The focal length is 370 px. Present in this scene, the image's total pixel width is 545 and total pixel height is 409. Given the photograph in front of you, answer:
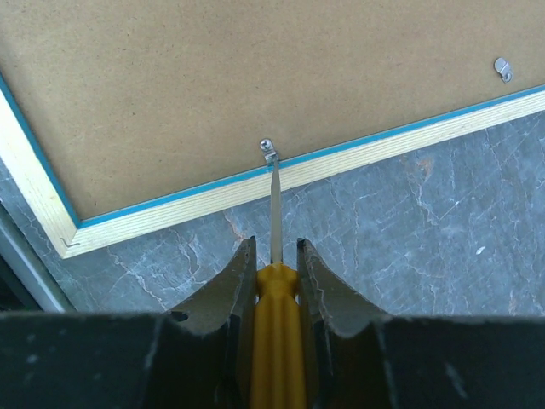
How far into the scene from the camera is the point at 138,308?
252 mm

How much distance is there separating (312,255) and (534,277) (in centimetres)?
38.5

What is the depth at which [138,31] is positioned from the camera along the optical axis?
7.01 inches

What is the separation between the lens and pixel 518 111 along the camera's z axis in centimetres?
24.9

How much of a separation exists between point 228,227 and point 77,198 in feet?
0.295

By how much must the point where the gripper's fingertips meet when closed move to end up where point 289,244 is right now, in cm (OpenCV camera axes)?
(1.0, 1.1, 11.8)

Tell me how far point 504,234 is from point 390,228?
0.440 ft

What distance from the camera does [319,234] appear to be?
0.895 ft

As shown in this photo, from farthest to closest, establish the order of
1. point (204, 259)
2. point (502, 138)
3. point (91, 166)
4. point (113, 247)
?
point (502, 138), point (204, 259), point (113, 247), point (91, 166)

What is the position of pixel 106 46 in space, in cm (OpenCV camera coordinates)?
(-7.8, -7.5, 17.6)

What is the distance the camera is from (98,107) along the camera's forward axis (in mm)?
186

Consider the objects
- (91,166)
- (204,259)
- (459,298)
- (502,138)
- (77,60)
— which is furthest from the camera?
(459,298)

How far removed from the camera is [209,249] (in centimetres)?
24.9

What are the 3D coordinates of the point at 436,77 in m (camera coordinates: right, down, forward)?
(0.105, -0.081, 0.231)

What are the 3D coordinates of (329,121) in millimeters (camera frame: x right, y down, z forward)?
(35, -50, 223)

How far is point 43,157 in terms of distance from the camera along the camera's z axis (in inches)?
7.24

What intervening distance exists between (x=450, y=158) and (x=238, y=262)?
228 mm

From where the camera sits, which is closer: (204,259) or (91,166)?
(91,166)

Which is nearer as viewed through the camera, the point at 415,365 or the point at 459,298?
the point at 415,365

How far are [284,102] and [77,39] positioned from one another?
0.348 feet

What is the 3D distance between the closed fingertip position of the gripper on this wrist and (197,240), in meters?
0.107

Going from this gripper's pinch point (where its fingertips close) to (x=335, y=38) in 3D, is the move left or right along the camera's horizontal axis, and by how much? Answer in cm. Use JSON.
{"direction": "right", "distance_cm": 3.2}

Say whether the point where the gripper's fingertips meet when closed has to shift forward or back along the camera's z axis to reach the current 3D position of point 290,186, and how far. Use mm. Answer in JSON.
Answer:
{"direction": "forward", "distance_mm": 79}

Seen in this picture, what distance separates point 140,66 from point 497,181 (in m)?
0.288

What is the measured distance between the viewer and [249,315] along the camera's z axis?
0.083 meters

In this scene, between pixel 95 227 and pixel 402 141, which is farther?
pixel 402 141

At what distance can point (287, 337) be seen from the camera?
0.094 meters
